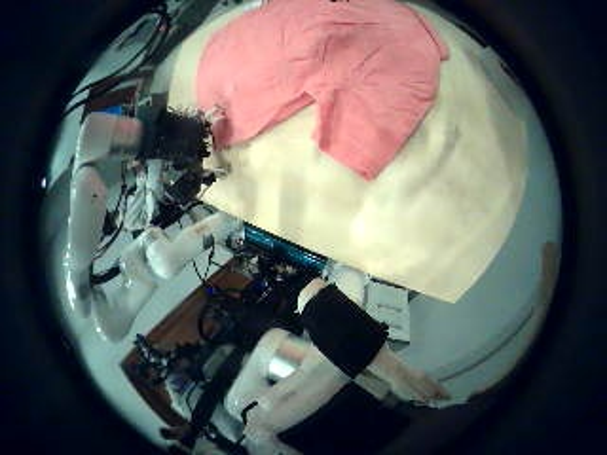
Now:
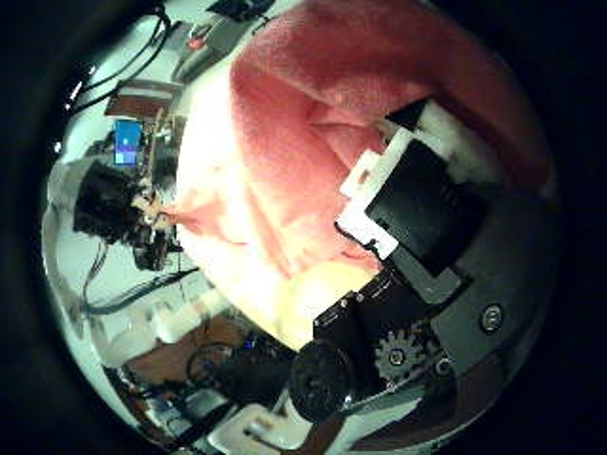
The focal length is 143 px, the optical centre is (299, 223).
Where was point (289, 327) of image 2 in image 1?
[303, 212]
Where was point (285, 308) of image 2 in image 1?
[297, 183]
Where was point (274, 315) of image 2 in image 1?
[285, 203]
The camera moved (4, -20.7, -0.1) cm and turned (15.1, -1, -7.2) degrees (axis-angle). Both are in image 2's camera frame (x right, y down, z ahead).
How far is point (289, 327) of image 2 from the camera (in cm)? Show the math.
Match in image 1: (303, 212)
Lens distortion: too large to triangulate
Depth by eye ≈ 31.9 cm
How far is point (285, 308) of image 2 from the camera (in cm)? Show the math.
Match in image 1: (297, 183)
Lens distortion: too large to triangulate
Depth by eye ≈ 31.1 cm
